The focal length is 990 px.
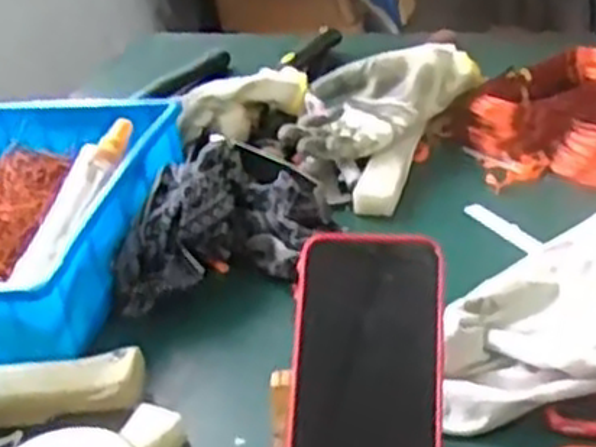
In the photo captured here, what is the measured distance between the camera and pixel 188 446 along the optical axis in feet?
1.97

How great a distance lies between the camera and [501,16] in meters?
2.72

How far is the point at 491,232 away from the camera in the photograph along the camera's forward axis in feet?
2.47

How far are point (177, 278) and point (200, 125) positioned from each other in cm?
21.0

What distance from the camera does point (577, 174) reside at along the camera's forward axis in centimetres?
83.1

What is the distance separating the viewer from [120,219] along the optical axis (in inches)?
29.03

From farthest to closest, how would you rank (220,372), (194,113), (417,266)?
1. (194,113)
2. (220,372)
3. (417,266)

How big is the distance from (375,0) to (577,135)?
1.03m

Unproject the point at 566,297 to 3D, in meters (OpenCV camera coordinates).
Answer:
(0.182, 0.050, 0.664)

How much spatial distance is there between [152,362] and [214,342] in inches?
1.81

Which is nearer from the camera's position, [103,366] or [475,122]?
[103,366]

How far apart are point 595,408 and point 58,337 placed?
34.5cm

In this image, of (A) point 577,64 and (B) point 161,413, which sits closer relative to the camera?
(B) point 161,413

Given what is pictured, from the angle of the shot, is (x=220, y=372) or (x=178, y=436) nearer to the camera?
(x=178, y=436)

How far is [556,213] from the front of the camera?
764 mm

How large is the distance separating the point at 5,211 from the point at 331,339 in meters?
0.34

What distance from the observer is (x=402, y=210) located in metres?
0.81

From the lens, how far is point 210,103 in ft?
2.97

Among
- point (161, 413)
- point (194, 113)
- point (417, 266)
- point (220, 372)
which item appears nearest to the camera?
point (417, 266)

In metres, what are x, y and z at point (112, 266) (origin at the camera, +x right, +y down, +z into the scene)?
(-0.133, 0.031, 0.720)

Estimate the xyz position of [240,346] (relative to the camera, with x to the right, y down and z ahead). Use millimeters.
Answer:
(-39, 85, 685)

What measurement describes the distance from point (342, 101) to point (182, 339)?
313 mm

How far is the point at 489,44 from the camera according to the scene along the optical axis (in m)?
1.52
